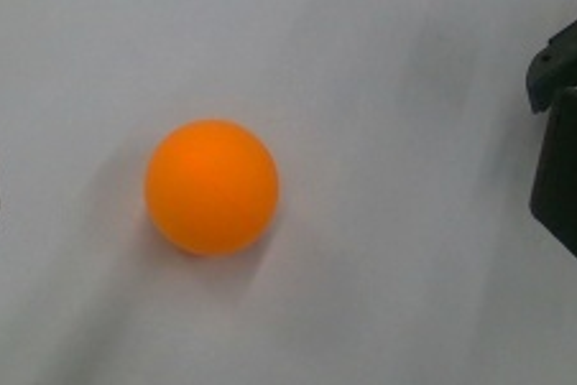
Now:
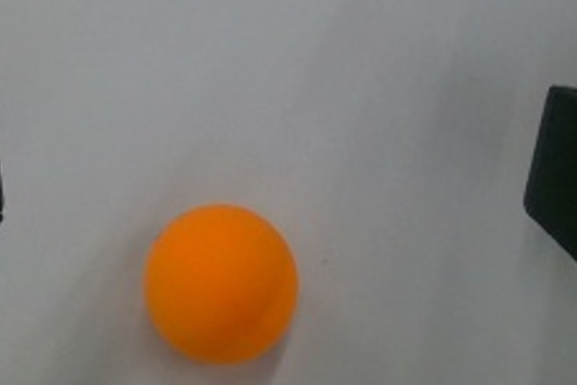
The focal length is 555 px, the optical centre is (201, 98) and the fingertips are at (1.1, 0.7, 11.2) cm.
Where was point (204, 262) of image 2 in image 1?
[199, 163]
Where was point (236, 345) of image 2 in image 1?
[225, 233]
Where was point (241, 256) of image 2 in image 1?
[231, 159]
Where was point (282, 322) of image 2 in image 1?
[265, 217]
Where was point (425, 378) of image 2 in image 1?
[388, 281]
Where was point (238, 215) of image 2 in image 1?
[229, 130]
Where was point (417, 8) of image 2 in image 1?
out of view
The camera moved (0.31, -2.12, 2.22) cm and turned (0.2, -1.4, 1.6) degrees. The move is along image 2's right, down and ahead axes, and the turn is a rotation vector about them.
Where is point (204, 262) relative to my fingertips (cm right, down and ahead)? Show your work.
Same point in image 1: (199, 163)
Lens distortion: small
With the camera's turn undone = (199, 163) rotated by (-0.2, 1.4, -1.6) degrees = (214, 165)
Shift in y = 165 - 262 = -97 px
Pixels from centre = 165 - 98 = 67 px
Depth = (focal length × move down - pixels from centre × move ahead) / shift = (555 × (-2.12) - 67 × 2.22) / (-97) = (-1176.6 - 148.74) / (-97) = -1325.34 / (-97) = 13.7 cm
Right of the camera = (x - centre x) × depth / focal length = (204 - 201) × 13.7 / 555 = 0.1 cm
Down from the camera = (y - centre y) × depth / focal length = (262 - 98) × 13.7 / 555 = 4.0 cm
From the fingertips = (right, down, depth) - fingertips = (0.1, 4.0, 13.7) - (1.1, 0.7, 11.2) = (-1.0, 3.3, 2.5) cm
Between the fingers? no
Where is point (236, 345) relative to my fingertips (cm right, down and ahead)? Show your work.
Same point in image 1: (225, 233)
Lens distortion: small
With the camera's turn undone = (225, 233) rotated by (-0.2, 1.4, -1.6) degrees = (242, 234)
Shift in y = 234 - 345 = -111 px
Pixels from centre = 234 - 98 = 136 px
Depth = (focal length × move down - pixels from centre × move ahead) / shift = (555 × (-2.12) - 136 × 2.22) / (-111) = (-1176.6 - 301.92) / (-111) = -1478.52 / (-111) = 13.3 cm
Right of the camera = (x - centre x) × depth / focal length = (236 - 201) × 13.3 / 555 = 0.8 cm
Down from the camera = (y - centre y) × depth / focal length = (345 - 98) × 13.3 / 555 = 5.9 cm
From the fingertips = (right, down, depth) - fingertips = (0.8, 5.9, 13.3) - (1.1, 0.7, 11.2) = (-0.3, 5.2, 2.1) cm
Between the fingers? no
